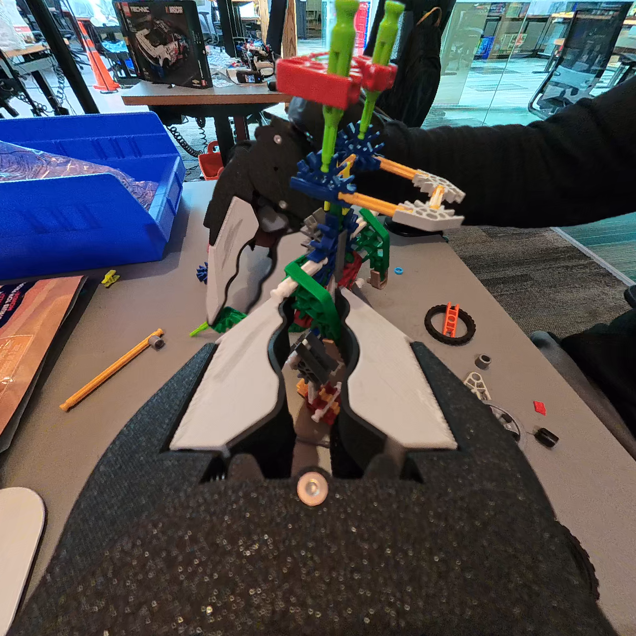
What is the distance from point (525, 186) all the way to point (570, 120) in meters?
0.069

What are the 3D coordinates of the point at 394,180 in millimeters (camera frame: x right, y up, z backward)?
(78, 141, -275)

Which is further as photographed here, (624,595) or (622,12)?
(622,12)

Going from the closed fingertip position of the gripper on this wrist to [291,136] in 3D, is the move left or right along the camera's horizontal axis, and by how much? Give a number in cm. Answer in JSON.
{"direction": "left", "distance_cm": 2.0}

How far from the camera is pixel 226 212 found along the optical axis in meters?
0.195

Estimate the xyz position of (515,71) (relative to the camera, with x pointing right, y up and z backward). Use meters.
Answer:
(2.989, 3.736, -4.037)

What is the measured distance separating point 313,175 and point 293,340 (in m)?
0.154

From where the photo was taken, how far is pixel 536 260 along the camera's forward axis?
148.8 centimetres

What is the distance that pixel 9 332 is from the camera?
0.224 m

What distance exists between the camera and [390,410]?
7.1cm

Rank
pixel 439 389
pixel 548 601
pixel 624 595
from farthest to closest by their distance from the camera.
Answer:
pixel 624 595 > pixel 439 389 > pixel 548 601

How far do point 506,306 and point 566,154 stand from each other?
117.6cm

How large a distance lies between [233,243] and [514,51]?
6.236 meters

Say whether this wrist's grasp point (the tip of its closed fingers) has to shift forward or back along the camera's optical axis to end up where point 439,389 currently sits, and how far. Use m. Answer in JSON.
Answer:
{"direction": "back", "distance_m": 0.075}

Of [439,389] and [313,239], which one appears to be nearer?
[439,389]

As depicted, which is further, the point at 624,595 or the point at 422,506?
the point at 624,595

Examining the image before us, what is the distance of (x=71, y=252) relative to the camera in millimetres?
284

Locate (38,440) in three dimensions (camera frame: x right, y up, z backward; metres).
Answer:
(-0.196, -0.086, -0.186)

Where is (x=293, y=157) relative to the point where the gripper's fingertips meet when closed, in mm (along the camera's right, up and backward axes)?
(-18, 103, -45)

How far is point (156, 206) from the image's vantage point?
299mm

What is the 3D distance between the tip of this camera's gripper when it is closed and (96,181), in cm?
23.6

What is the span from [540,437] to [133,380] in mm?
308

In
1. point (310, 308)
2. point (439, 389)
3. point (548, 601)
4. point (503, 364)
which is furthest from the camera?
point (503, 364)

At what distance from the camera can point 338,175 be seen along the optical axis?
0.095 m

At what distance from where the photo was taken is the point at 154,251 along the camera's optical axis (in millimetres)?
304

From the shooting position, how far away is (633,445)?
0.263 metres

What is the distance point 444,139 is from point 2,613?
459mm
